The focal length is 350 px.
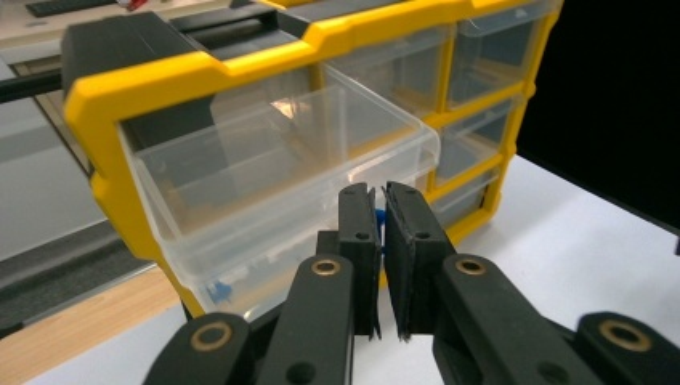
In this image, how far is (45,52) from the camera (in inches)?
40.31

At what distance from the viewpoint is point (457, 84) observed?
0.306 metres

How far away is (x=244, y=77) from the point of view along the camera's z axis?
0.188m

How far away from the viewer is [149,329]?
1.327 feet

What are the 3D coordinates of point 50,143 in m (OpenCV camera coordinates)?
(-0.964, -0.164, 1.147)

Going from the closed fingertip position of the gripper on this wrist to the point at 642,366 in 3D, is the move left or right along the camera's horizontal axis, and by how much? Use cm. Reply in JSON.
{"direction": "right", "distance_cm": 3.5}

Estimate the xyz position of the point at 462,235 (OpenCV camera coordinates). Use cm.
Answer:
(16.3, 5.6, 46.4)

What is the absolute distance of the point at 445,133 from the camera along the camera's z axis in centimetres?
32.8

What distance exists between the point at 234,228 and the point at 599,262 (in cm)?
49.0

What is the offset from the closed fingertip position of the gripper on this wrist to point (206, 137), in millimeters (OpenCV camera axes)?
(-75, -35, 57)

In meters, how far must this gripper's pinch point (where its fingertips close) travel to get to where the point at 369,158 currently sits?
0.024

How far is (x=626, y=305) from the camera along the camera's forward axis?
1.281 ft

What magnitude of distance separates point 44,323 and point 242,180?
45.0 cm

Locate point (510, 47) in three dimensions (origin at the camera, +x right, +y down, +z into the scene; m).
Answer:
(0.159, -0.136, 0.324)

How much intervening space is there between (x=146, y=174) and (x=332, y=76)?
115 millimetres

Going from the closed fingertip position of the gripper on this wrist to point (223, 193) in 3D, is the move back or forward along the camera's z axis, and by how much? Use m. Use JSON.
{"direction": "forward", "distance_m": 0.077}

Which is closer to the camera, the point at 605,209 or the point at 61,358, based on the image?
the point at 61,358

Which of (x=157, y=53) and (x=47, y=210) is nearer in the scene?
(x=157, y=53)

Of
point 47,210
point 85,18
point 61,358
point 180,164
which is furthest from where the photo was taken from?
point 47,210

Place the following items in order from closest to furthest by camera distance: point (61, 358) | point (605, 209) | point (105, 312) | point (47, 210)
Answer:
point (61, 358)
point (105, 312)
point (605, 209)
point (47, 210)

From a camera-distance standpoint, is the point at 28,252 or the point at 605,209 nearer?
the point at 605,209

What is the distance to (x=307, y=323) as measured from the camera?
57mm

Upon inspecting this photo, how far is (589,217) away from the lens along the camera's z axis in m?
0.493

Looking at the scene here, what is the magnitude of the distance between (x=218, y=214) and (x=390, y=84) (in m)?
0.160

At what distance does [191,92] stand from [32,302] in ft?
4.980

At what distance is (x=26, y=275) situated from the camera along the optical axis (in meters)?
1.305

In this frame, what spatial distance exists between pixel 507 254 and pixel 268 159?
38.1cm
